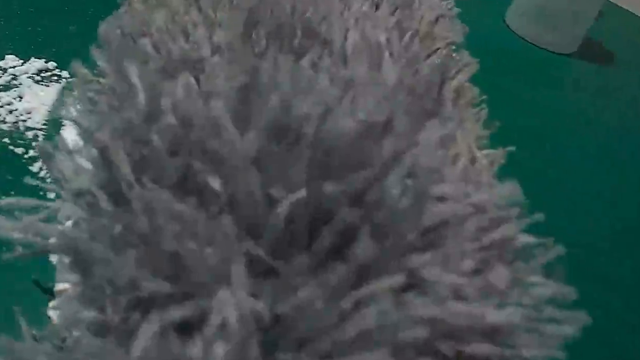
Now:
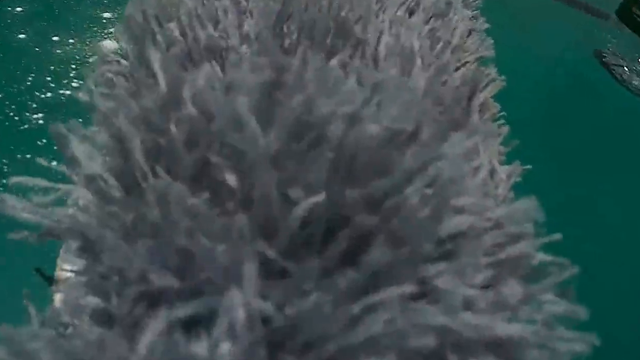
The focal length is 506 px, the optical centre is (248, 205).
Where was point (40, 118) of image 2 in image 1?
out of view
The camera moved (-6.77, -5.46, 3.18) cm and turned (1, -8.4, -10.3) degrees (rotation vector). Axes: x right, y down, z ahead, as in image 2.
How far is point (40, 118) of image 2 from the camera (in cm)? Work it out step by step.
In image 1: out of view, so can't triangulate
Depth ≈ 15.7 cm
